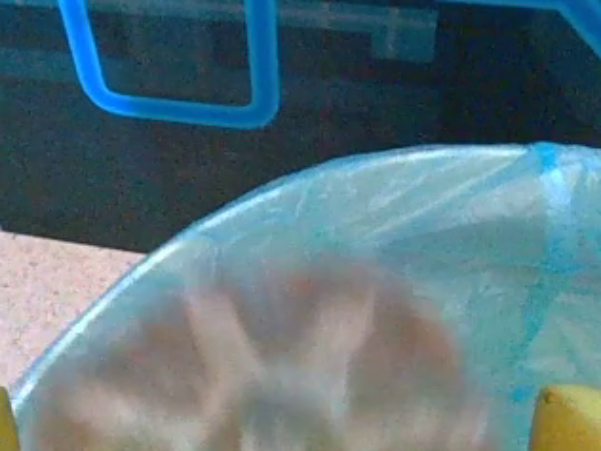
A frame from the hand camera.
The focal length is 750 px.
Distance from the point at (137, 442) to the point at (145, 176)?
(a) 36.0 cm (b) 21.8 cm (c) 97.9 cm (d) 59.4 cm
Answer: (a) 36.0 cm
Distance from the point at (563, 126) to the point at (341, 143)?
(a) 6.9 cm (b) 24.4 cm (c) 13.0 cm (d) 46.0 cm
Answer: (c) 13.0 cm
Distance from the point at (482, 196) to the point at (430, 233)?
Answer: 1.8 cm
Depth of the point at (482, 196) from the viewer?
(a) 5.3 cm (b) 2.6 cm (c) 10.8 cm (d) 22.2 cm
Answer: (d) 22.2 cm
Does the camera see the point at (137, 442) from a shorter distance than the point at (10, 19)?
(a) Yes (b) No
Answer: (a) Yes
